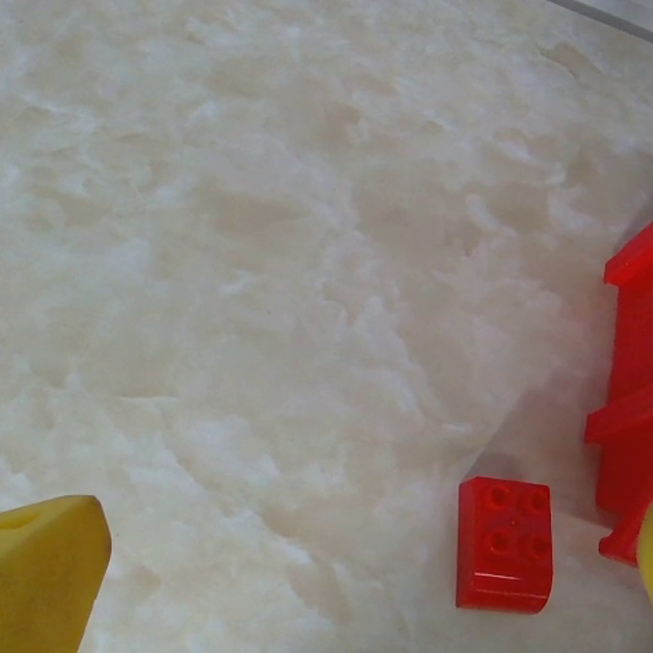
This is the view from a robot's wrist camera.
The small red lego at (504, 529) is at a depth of 20 cm.
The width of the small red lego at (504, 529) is 3 cm.
